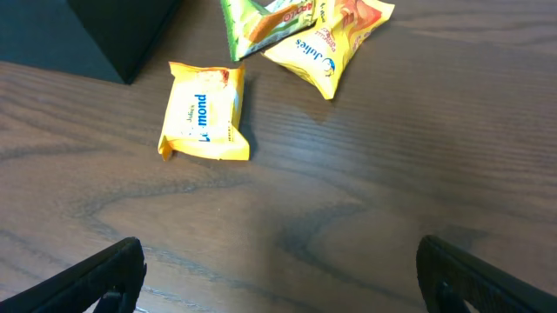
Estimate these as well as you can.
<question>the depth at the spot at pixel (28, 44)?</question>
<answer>20.2 cm</answer>
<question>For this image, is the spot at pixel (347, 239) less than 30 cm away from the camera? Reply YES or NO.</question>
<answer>YES</answer>
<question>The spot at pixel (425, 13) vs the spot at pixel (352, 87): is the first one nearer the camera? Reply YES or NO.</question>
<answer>NO</answer>
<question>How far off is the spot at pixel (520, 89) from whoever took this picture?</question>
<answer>23.5 cm</answer>
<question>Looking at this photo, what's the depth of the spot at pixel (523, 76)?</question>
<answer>24.2 cm</answer>
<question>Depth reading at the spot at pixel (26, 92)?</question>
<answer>22.7 cm</answer>
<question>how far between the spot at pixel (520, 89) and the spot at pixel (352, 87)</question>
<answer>14.2 cm</answer>
